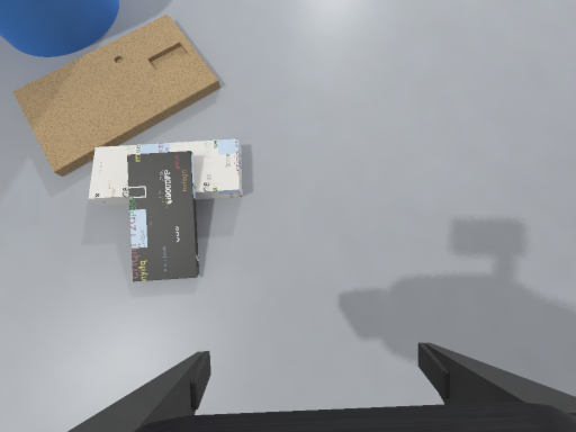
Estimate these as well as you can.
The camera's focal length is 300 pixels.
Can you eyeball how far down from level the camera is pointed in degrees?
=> 73 degrees
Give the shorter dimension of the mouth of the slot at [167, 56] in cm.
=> 1.9 cm
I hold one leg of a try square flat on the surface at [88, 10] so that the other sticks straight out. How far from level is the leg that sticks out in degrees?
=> 3 degrees
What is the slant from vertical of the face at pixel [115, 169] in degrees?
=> 90 degrees
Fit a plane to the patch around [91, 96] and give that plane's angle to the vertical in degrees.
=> 90 degrees
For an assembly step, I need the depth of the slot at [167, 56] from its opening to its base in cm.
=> 0.5 cm
